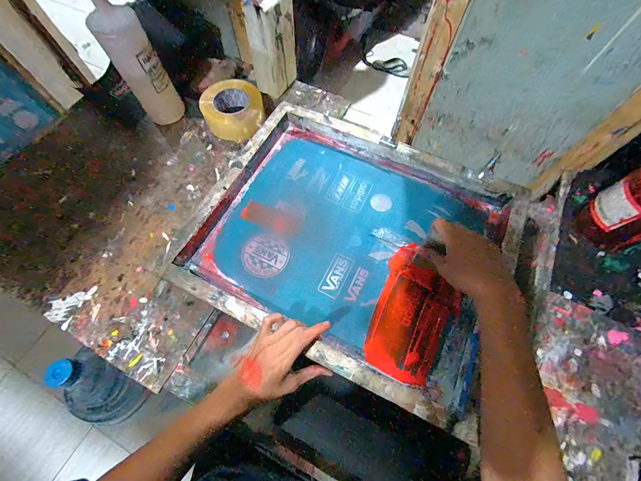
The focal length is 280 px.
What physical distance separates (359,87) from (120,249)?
170.7 cm

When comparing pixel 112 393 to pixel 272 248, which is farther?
pixel 112 393

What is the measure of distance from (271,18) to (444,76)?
354 mm

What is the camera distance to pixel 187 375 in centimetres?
43.6

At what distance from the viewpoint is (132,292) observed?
1.590 ft

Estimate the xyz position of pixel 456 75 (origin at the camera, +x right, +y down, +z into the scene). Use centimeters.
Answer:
(26.8, -32.4, 54.1)

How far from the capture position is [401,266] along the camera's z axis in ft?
1.64

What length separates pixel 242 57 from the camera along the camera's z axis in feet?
2.43

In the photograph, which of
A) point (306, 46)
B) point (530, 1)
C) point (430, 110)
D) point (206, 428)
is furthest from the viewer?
point (306, 46)

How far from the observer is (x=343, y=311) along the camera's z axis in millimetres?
465

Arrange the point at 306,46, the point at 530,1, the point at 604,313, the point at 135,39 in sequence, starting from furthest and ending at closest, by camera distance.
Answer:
1. the point at 306,46
2. the point at 135,39
3. the point at 604,313
4. the point at 530,1

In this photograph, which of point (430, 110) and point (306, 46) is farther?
point (306, 46)

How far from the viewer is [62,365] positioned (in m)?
0.57

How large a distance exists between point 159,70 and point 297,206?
1.332ft

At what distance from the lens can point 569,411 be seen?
40.6cm

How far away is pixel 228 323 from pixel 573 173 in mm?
750

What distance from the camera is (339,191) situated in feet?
1.86

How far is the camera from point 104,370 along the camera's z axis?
25.31 inches

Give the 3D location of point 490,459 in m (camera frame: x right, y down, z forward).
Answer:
(0.186, 0.238, 0.300)

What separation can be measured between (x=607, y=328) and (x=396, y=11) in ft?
6.07

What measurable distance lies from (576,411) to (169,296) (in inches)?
26.20

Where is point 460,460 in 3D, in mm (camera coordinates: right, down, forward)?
(164, 258, 322)

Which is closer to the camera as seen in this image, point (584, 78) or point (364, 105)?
point (584, 78)
